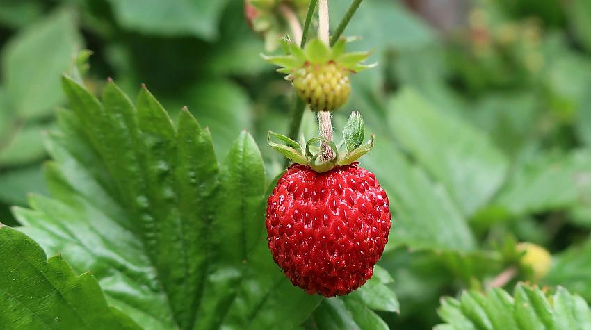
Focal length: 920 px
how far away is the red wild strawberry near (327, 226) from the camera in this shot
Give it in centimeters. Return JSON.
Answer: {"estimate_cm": 10.8}
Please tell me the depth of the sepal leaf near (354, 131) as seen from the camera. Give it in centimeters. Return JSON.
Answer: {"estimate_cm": 10.9}
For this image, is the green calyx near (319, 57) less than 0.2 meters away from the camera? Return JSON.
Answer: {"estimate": true}
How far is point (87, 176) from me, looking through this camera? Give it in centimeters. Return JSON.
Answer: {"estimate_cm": 13.4}
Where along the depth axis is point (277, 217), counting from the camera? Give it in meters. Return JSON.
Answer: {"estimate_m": 0.109}
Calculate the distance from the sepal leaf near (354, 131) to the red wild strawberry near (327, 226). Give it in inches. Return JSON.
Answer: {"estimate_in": 0.5}
